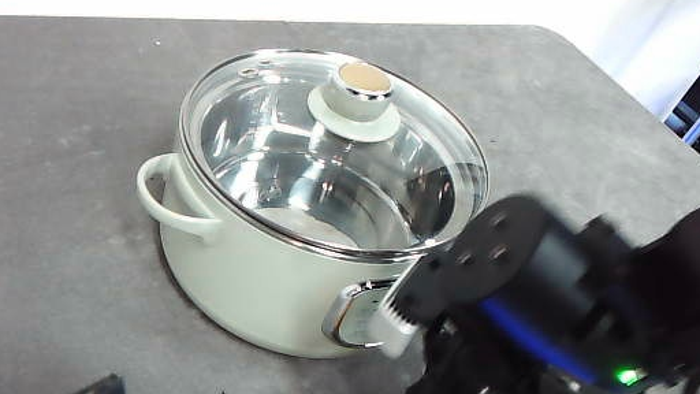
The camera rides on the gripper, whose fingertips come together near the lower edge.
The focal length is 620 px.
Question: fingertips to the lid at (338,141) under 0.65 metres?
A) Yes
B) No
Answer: A

